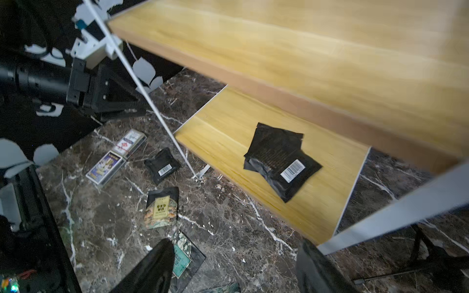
From the tips of the fingers, how far is it to the white frame bar located at <393, 218>?
A: 89 millimetres B: 53 millimetres C: 31 millimetres
A
